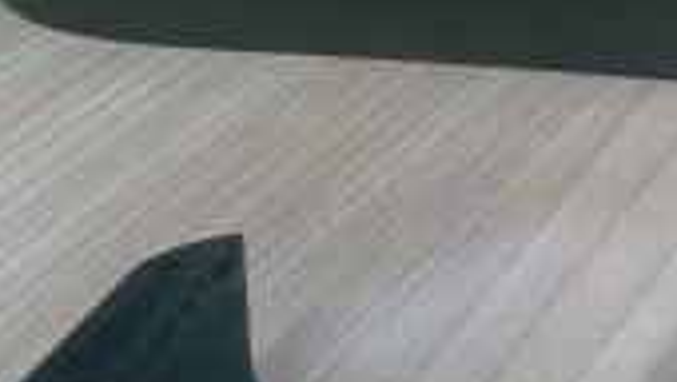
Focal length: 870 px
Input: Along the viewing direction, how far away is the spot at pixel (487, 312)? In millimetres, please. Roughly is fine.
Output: 111 millimetres
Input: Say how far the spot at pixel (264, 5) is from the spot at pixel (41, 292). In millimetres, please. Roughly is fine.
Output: 50 millimetres
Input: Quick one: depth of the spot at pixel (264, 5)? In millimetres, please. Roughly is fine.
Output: 129 millimetres
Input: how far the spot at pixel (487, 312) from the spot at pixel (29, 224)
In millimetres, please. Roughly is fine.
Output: 62 millimetres
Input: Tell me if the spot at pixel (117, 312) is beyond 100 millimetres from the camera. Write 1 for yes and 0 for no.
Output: 0
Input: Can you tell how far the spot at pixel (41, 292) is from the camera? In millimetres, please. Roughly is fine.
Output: 115 millimetres
